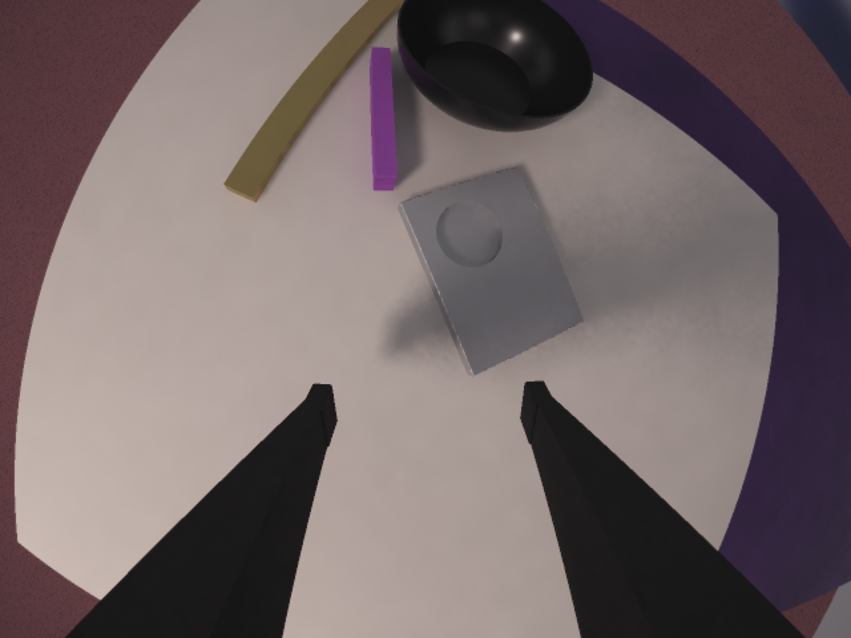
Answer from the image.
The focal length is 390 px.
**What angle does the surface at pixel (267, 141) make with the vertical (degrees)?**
90 deg

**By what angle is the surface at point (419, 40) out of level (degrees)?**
52 deg

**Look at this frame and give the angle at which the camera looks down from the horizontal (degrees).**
79 deg

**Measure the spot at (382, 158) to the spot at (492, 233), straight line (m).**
0.065 metres

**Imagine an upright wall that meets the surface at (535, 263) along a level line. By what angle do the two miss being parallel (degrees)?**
90 deg

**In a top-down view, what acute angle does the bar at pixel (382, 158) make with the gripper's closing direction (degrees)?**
86 deg

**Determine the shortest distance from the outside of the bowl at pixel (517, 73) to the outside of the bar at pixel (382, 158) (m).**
0.006 metres

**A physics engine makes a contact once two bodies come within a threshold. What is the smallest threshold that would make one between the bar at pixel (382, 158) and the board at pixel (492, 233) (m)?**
0.010 metres

